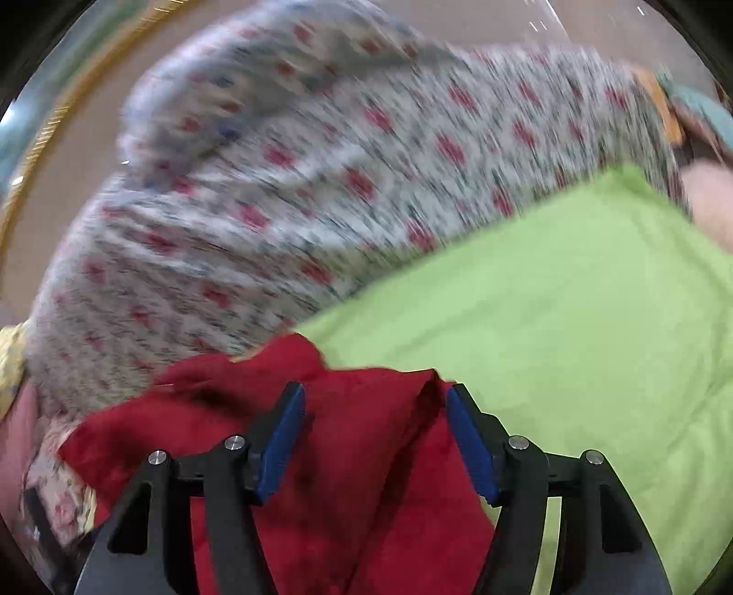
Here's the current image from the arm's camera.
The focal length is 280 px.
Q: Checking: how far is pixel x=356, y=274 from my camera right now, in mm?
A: It's roughly 376 millimeters from the lens.
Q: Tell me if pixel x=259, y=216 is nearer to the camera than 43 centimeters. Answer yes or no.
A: Yes
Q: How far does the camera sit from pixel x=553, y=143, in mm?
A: 350 millimeters, roughly.
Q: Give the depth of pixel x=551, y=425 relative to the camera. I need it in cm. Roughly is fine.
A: Its depth is about 16 centimeters.
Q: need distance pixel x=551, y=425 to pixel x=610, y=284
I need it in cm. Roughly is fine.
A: About 17 centimeters.
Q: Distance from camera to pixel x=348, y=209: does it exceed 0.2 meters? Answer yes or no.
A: Yes
